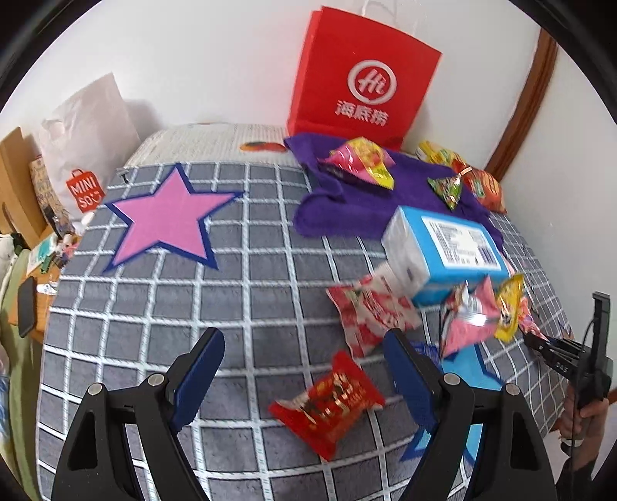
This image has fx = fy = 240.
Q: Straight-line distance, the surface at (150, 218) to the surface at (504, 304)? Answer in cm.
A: They're about 43.3 cm apart.
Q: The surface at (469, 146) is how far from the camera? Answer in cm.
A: Around 52.9 cm.
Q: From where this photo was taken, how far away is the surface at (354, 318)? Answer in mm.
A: That's 190 mm.
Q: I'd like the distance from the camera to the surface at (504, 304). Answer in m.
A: I'd estimate 0.210 m.
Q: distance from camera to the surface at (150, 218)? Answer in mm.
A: Roughly 226 mm.
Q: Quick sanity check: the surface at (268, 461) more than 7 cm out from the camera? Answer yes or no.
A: yes
